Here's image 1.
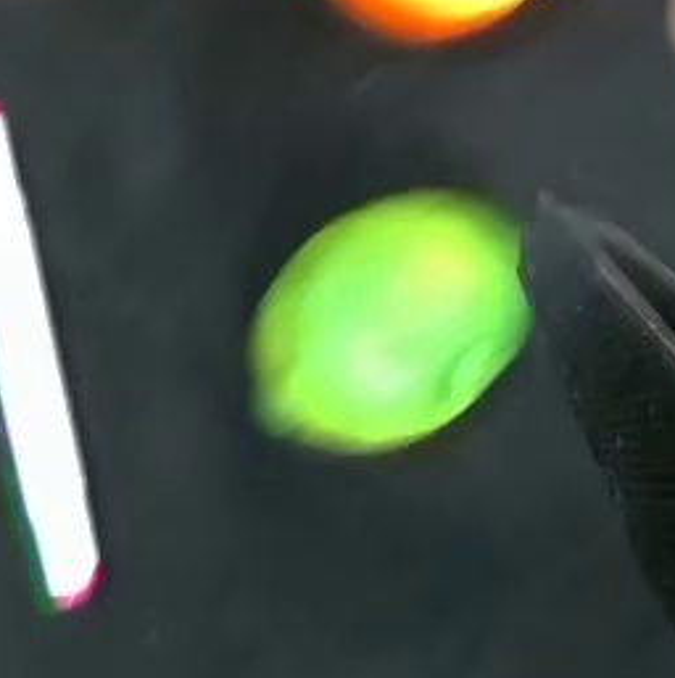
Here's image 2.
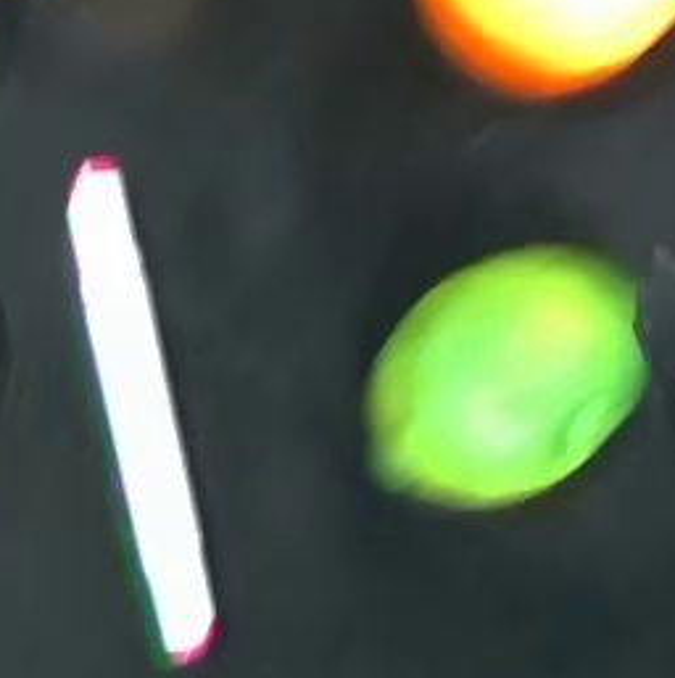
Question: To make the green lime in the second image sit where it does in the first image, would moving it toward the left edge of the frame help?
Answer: yes

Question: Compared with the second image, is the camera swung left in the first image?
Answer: no

